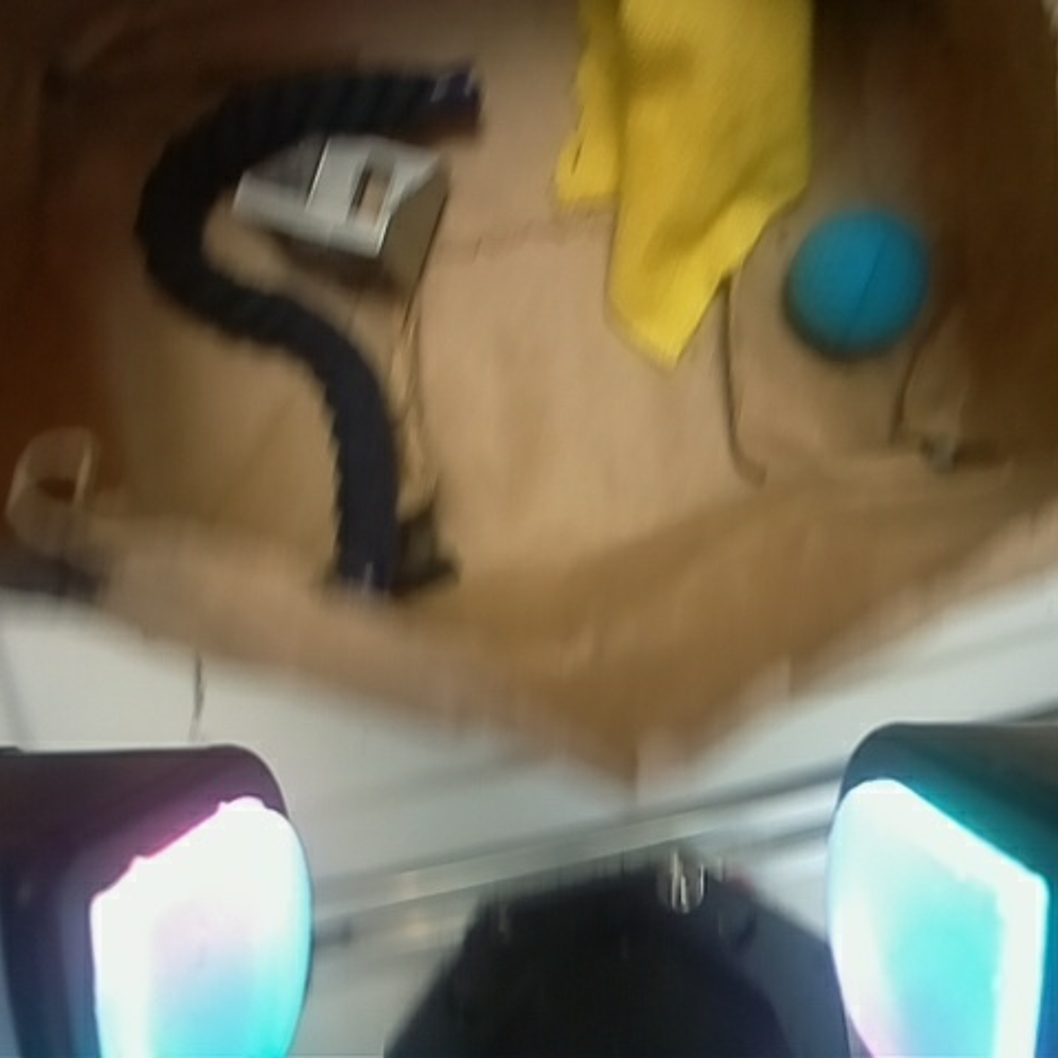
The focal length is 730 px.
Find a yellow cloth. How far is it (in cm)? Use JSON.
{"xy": [693, 137], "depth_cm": 20.4}
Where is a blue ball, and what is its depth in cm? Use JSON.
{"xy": [858, 276], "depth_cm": 21.3}
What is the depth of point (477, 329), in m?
0.241
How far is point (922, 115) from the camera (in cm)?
22.3
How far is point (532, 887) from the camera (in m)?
0.239
